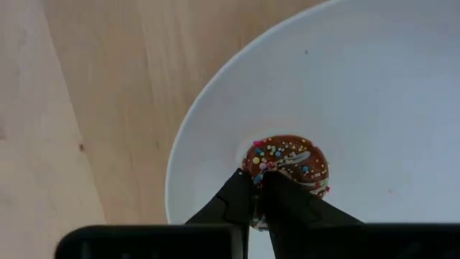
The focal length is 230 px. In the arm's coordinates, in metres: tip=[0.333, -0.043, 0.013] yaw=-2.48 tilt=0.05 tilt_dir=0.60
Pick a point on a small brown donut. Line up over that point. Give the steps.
Small brown donut: pixel (288, 162)
Spot straight below the gripper: (252, 156)
Error right in the image: about 0.015 m
Error up in the image: about 0.009 m (as if seen from straight overhead; perspective puts the point's pixel below the landing spot)
Image right, in the arm's axes = (cos(yaw), sin(yaw)) = (cos(-2.48), sin(-2.48)) = (-0.789, -0.614)
Image up, in the arm's axes = (-sin(yaw), cos(yaw)) = (0.614, -0.789)
Move = error right * image right + error up * image up = 0.015 * (-0.789, -0.614) + 0.009 * (0.614, -0.789) = (-0.006, -0.016) m
Goal = tip + move = (0.333, -0.043) + (-0.006, -0.016) = (0.327, -0.059) m
Distance to move = sqrt((-0.006)^2 + (-0.016)^2) = 0.017 m
Already lined up (within 0.02 m)? 0.017 < 0.02, so yes
